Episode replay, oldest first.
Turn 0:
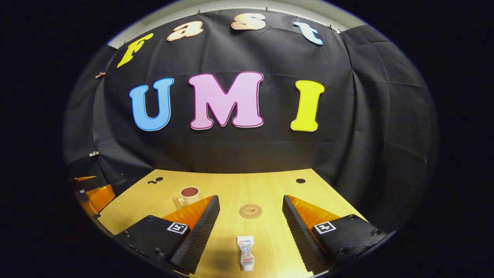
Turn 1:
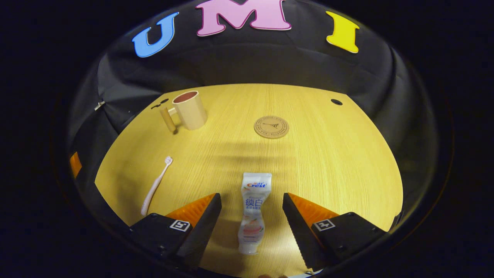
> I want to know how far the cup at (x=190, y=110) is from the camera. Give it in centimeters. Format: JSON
{"estimate_cm": 28.7}
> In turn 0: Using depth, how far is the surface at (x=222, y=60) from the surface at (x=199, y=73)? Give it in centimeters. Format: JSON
{"estimate_cm": 13.7}
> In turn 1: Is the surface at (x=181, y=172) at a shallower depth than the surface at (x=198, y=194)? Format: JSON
{"estimate": false}
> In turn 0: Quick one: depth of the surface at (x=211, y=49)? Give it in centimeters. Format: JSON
{"estimate_cm": 48.0}
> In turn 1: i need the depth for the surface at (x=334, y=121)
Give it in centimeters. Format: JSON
{"estimate_cm": 33.5}
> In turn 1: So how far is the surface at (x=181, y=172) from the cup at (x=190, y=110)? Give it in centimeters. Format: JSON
{"estimate_cm": 17.8}
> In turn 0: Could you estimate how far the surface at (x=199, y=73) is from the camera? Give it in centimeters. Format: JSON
{"estimate_cm": 51.8}
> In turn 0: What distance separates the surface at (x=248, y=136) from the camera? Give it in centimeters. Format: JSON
{"estimate_cm": 64.1}
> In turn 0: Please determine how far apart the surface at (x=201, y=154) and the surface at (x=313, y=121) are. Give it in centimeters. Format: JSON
{"estimate_cm": 65.5}
